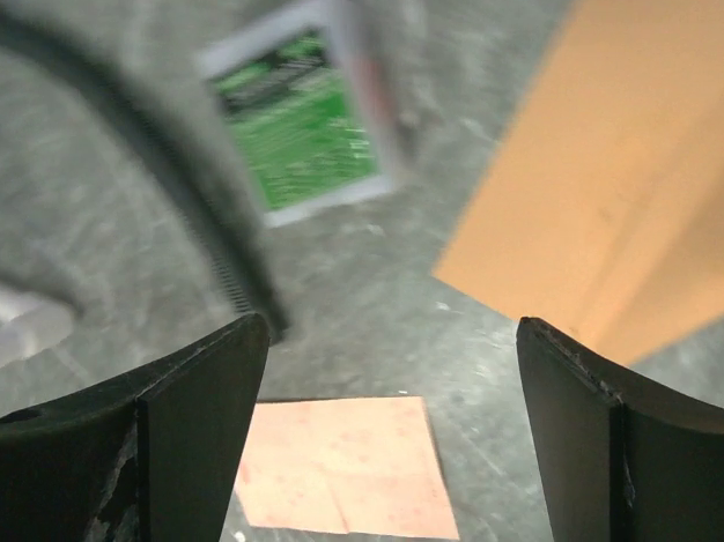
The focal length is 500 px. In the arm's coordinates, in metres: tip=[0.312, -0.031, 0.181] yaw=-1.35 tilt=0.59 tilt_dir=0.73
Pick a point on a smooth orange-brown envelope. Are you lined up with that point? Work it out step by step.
Smooth orange-brown envelope: pixel (638, 218)
Going straight down, the gripper lands at: (492, 198)
Offset right in the image ≈ 0.083 m
Offset up in the image ≈ -0.006 m
Image right, in the arm's axes = (cos(yaw), sin(yaw)) = (cos(-1.35), sin(-1.35)) = (0.219, -0.976)
Image up, in the arm's axes = (-sin(yaw), cos(yaw)) = (0.976, 0.219)
Move = offset right · image right + offset up · image up = 0.083 · (0.219, -0.976) + (-0.006) · (0.976, 0.219) = (0.012, -0.082) m
New position = tip + move = (0.312, -0.031) + (0.012, -0.082) = (0.324, -0.113) m
Distance to move = √(0.012² + (-0.082)²) = 0.083 m
Lined up (within 0.02 m)? 0.083 ≥ 0.02, so no
